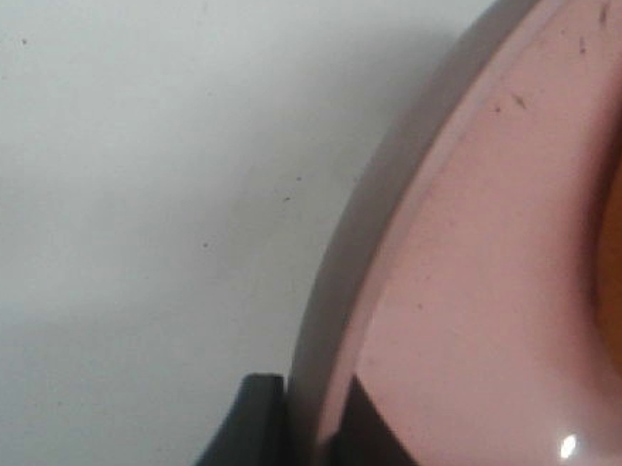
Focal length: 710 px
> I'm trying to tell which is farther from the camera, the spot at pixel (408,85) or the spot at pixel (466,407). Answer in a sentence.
Of the pair the spot at pixel (408,85) and the spot at pixel (466,407), the one farther out is the spot at pixel (408,85).
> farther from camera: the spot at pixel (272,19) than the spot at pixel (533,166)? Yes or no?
Yes
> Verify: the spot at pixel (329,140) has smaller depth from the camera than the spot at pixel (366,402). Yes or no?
No
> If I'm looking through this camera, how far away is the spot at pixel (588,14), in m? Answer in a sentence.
The camera sees the spot at pixel (588,14) at a depth of 0.116 m.
